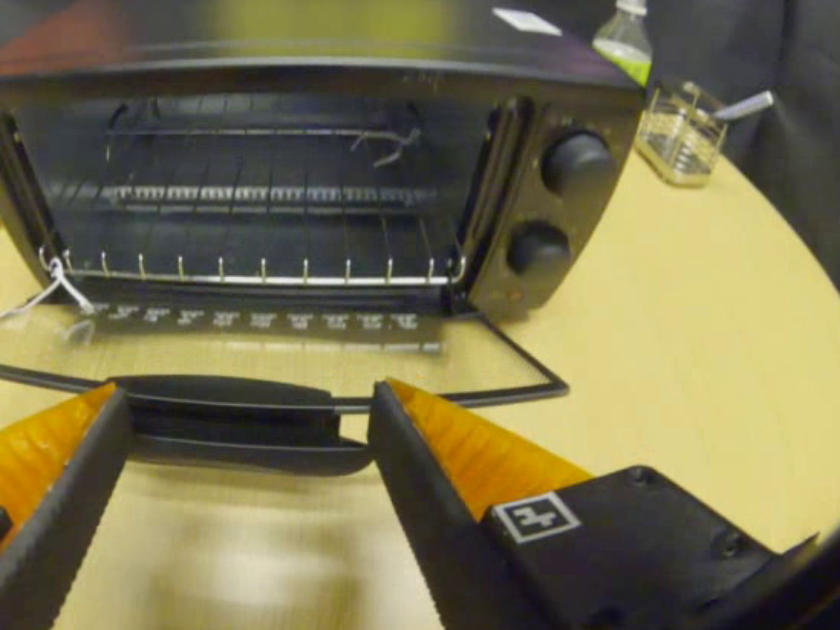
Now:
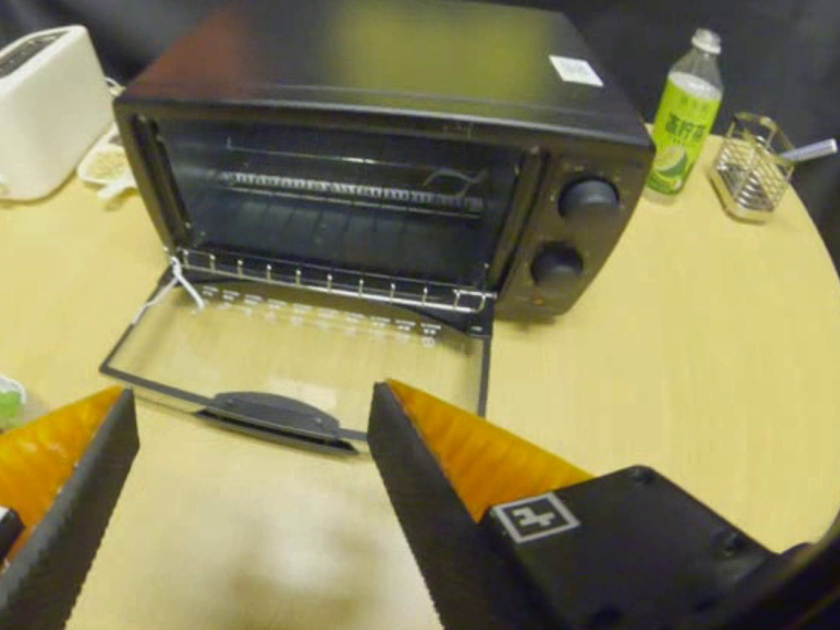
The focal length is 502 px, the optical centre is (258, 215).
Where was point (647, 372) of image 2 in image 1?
[643, 358]
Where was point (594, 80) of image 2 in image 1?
[551, 30]
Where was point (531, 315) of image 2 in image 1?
[504, 314]
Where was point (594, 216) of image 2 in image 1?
[586, 179]
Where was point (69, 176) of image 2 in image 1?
out of view
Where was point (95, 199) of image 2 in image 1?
out of view
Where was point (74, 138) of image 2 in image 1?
out of view
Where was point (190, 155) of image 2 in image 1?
[58, 147]
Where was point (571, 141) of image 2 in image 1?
[556, 88]
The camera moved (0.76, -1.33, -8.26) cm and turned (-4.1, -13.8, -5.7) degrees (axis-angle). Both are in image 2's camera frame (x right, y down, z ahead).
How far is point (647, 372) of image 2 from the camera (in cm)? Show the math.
Match in image 1: (643, 358)
Lens distortion: too large to triangulate
Estimated depth ~ 27.2 cm
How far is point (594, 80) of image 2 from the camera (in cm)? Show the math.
Match in image 1: (551, 30)
Lens distortion: too large to triangulate
Estimated depth ~ 24.9 cm
